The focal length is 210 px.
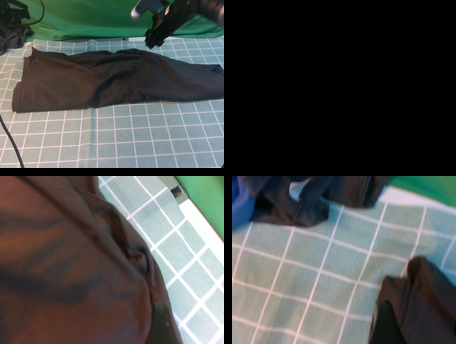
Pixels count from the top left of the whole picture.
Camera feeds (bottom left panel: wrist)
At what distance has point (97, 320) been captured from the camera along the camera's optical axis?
0.24 meters

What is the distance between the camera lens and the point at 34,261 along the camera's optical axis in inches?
9.29

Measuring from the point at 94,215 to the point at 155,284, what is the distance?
0.11m

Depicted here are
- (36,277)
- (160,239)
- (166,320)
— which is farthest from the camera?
(160,239)

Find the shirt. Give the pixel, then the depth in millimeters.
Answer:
(56, 269), 241 millimeters

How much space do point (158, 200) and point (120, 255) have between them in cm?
11.0

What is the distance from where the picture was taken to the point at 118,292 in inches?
9.94

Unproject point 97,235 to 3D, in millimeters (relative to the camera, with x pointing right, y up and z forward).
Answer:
(-17, 29, 256)

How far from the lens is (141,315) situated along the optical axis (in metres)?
0.25

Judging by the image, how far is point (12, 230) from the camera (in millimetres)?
243

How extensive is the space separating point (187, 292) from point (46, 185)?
0.745ft

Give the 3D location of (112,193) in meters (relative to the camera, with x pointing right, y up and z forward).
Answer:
(0.001, 0.089, 0.287)

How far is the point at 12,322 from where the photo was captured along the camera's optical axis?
224 mm

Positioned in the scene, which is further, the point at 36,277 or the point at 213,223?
the point at 213,223

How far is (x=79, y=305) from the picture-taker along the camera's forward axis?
241 mm

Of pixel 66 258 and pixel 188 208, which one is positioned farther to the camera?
pixel 188 208

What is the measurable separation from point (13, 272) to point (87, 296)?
3.17 inches

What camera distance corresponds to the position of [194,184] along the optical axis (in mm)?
287
